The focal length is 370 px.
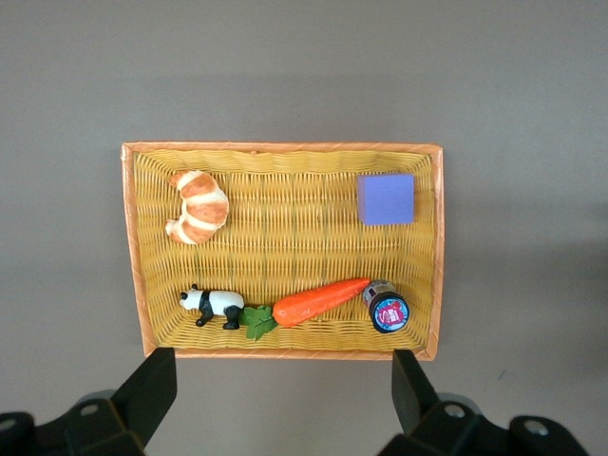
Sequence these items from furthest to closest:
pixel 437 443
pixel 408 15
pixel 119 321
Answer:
pixel 119 321
pixel 408 15
pixel 437 443

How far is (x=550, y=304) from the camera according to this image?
54.8 cm

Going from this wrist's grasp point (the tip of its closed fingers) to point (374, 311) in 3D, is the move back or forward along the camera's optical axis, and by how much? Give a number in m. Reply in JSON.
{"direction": "forward", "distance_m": 0.289}

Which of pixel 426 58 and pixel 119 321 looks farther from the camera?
pixel 119 321

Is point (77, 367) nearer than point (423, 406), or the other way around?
point (423, 406)

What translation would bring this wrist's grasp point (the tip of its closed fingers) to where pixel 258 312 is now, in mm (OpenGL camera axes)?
(-56, -49, -346)

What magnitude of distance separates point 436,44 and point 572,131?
225 mm

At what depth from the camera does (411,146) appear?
0.446m

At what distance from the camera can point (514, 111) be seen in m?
0.501

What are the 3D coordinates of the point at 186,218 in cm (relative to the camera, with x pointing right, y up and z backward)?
(-15.7, 1.7, -47.9)

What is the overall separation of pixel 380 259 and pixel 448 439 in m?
0.442

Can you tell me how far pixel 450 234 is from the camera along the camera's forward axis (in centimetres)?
52.9

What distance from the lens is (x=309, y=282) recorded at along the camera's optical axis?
53.4 centimetres

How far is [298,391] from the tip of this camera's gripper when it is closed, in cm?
45.0

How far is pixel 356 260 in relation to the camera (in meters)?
0.528

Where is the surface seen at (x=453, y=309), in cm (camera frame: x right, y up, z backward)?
(21.9, -11.5, -54.9)

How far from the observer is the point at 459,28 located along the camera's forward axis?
48.4cm

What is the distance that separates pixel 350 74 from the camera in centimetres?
49.3

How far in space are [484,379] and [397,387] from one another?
520mm

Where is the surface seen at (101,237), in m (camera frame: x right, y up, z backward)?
(-0.298, -0.007, -0.530)

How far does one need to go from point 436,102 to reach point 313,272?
0.953ft

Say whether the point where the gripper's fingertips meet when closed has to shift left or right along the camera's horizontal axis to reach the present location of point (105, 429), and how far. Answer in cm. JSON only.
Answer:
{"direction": "left", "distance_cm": 4.2}

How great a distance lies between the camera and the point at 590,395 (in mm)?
573

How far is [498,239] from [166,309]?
48.4 cm

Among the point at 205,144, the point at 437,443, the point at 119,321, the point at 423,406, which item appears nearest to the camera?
the point at 437,443

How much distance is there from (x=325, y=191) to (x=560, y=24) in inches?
14.92
